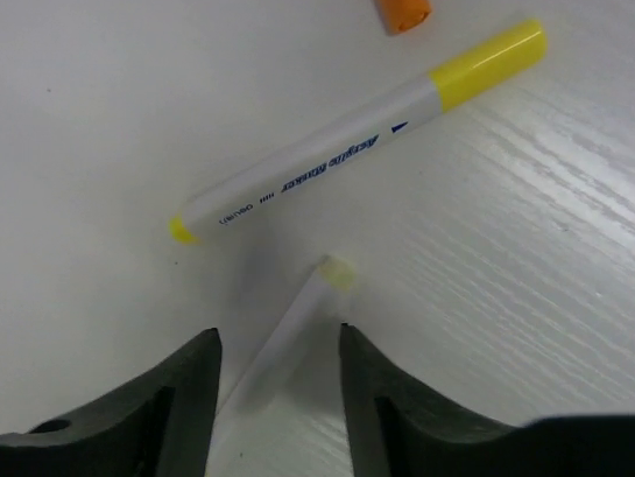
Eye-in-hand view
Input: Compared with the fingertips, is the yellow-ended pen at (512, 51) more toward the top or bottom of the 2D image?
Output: Top.
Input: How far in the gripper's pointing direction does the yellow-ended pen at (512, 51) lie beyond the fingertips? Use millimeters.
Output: 44 mm.
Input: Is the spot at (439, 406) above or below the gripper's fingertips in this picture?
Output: Below.
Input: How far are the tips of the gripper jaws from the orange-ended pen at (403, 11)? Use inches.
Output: 4.1 in.
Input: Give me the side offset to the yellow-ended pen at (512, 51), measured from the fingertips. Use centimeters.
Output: 6.4 cm to the right.
